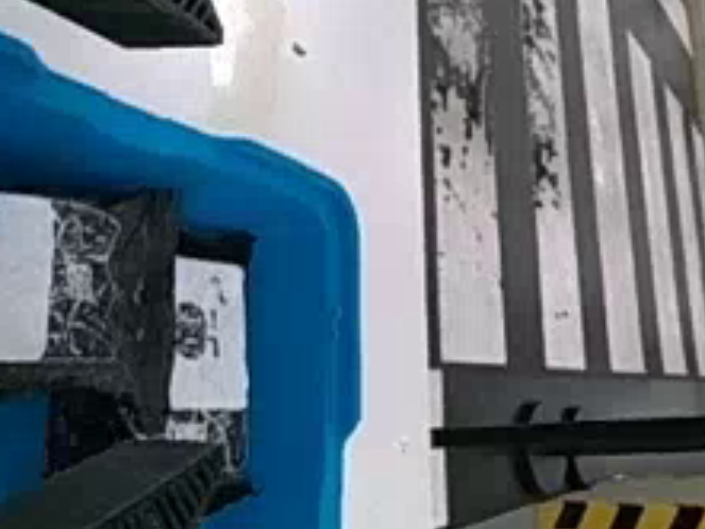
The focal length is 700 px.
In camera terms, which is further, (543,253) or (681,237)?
(681,237)

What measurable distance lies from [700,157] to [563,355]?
4010 mm

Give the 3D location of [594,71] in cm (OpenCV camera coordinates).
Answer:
(129.5, -103.7, 352.1)

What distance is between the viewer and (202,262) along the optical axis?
0.33 metres

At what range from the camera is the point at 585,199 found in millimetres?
3095

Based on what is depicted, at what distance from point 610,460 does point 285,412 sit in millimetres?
2823

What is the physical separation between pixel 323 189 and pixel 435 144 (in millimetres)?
1784

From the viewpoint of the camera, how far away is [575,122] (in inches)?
123.67

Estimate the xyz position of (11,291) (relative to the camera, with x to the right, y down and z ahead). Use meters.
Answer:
(-0.109, 0.008, 0.247)

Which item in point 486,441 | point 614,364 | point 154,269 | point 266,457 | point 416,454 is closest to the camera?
point 154,269

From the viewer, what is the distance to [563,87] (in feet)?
10.08

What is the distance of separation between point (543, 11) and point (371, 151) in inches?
112.60

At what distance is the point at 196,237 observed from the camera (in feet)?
1.13

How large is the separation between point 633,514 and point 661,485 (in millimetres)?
393

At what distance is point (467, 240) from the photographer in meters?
2.14

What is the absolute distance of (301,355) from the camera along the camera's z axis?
1.115 feet

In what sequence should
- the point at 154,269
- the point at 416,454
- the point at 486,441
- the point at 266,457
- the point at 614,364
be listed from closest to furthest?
the point at 154,269, the point at 266,457, the point at 416,454, the point at 486,441, the point at 614,364

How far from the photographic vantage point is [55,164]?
0.914 feet

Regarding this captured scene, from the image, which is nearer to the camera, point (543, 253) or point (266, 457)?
point (266, 457)

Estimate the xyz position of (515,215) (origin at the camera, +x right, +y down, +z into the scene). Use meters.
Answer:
(0.594, -0.179, 2.461)

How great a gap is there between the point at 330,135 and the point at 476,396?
5.566ft

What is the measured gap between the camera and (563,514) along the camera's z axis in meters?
2.21

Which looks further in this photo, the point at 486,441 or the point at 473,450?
the point at 473,450
